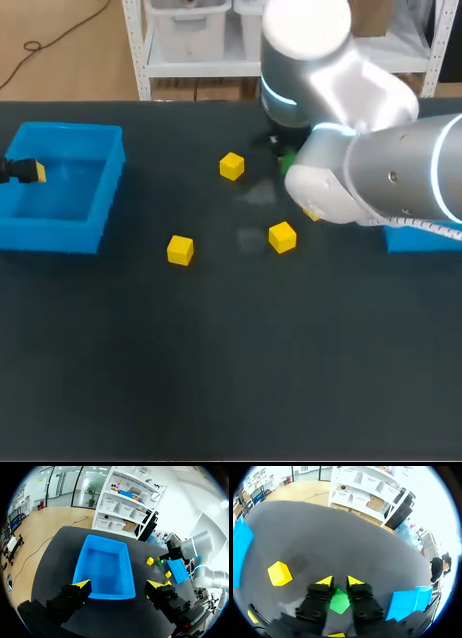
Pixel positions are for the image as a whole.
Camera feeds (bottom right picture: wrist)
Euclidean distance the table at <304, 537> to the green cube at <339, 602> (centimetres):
13.4
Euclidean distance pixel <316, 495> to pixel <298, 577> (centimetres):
195.2
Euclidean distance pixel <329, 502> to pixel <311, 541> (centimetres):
139.0
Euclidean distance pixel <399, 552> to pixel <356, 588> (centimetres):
18.8
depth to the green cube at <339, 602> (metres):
0.087
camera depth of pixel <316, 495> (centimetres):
140.3
